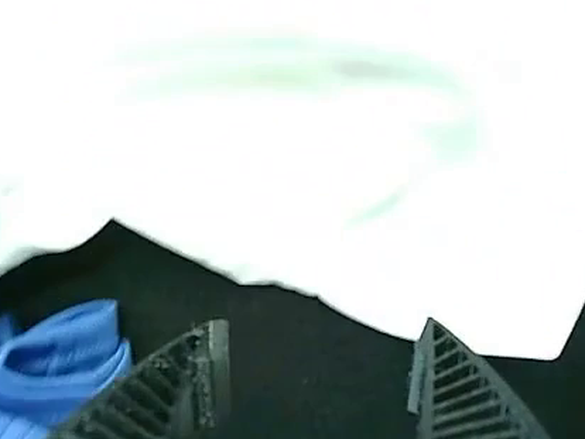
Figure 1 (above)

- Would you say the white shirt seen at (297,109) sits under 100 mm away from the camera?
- no
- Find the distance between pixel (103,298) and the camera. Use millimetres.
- 254 mm
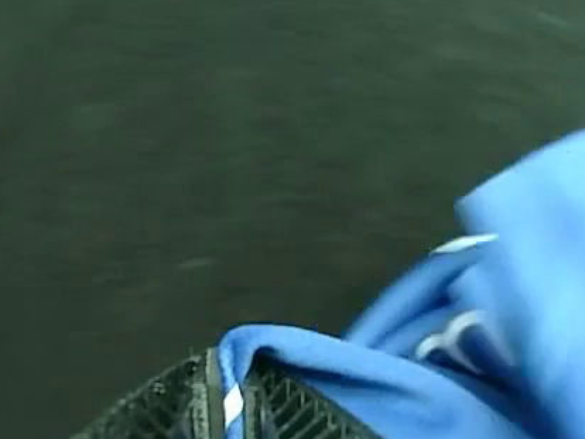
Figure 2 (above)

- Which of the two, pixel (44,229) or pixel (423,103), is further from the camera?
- pixel (44,229)
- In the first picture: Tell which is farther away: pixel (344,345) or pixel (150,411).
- pixel (344,345)
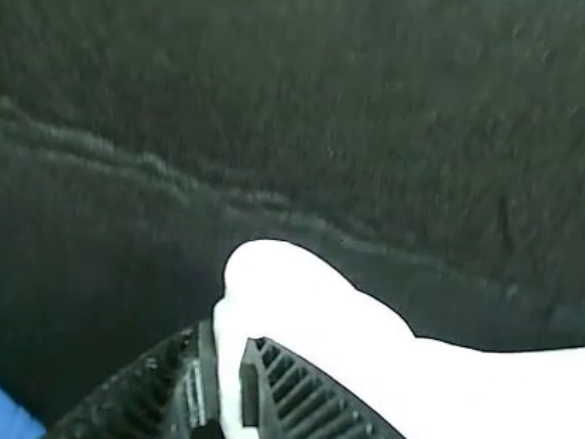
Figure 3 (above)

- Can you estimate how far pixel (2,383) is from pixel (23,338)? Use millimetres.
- 21 mm
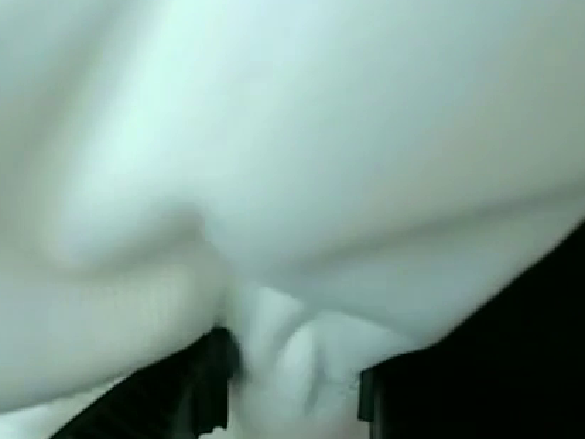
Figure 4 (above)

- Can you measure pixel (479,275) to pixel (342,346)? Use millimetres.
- 33 mm
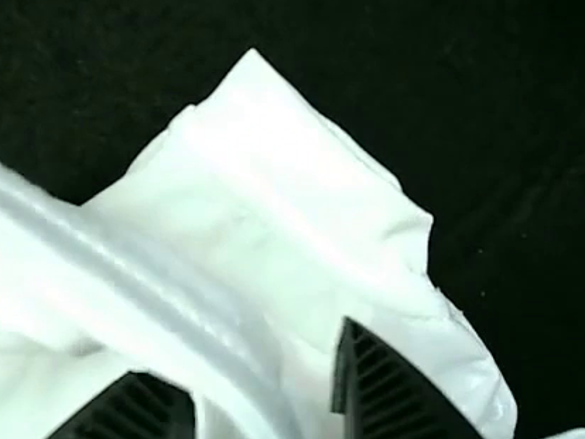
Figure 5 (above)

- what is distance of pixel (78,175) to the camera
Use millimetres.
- 156 mm
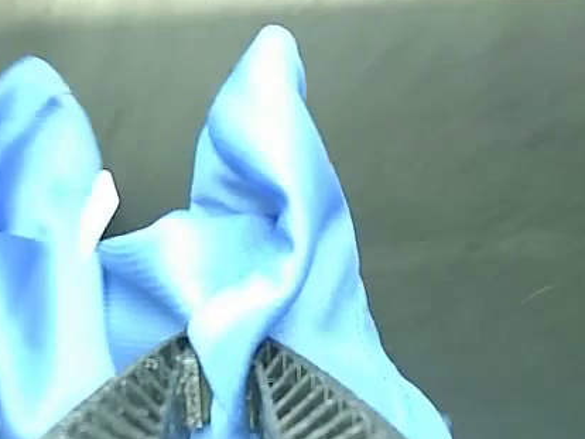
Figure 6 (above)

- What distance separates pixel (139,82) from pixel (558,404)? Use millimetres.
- 227 mm
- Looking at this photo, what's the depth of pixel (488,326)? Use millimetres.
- 268 mm
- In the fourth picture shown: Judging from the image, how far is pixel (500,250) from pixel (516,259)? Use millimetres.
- 4 mm
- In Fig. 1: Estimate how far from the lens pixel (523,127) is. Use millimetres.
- 239 mm
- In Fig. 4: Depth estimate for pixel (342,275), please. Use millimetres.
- 130 mm
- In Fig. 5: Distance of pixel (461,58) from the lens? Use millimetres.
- 152 mm
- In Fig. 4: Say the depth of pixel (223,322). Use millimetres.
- 147 mm
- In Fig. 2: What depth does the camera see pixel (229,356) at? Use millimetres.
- 126 mm
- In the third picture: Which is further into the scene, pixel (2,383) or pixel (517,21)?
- pixel (2,383)
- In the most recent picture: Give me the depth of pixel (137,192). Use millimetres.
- 281 mm
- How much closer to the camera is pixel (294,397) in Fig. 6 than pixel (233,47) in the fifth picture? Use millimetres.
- 38 mm
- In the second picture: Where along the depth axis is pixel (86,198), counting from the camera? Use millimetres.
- 233 mm
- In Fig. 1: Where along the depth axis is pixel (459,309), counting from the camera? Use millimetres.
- 249 mm
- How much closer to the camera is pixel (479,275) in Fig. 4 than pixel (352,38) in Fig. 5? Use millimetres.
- 22 mm
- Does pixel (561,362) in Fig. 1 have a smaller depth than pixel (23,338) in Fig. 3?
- no
